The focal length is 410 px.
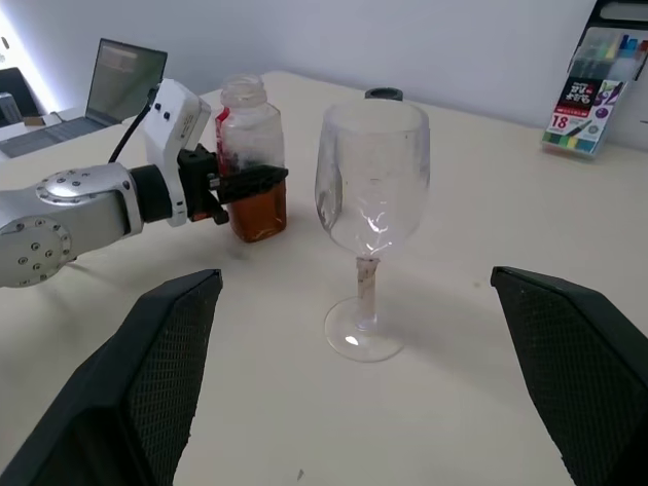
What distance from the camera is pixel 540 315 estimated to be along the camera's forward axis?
8.3 cm

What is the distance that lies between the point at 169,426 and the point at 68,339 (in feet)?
1.110

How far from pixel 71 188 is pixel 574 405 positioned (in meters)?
0.337

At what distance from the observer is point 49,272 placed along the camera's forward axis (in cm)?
29.5

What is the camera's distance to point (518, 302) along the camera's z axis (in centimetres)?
9.2

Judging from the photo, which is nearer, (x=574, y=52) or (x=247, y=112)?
(x=247, y=112)

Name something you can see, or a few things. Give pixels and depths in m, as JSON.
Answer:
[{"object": "reddish-brown drink", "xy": [262, 212], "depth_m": 0.403}]

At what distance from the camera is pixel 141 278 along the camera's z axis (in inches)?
15.67

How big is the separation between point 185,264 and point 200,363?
348 mm

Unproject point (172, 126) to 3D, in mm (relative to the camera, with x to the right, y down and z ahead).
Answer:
(-117, -90, 311)

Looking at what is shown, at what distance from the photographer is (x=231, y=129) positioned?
0.339 metres

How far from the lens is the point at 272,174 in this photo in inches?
14.76

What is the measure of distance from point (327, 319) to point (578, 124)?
445mm

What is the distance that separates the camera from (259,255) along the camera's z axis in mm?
421

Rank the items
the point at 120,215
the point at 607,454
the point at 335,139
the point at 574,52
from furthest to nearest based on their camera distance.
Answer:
1. the point at 574,52
2. the point at 120,215
3. the point at 335,139
4. the point at 607,454

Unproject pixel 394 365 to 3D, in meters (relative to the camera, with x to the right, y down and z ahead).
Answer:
(0.054, 0.093, 0.309)

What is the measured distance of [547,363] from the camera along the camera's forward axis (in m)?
0.080

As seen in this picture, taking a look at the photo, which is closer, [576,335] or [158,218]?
[576,335]
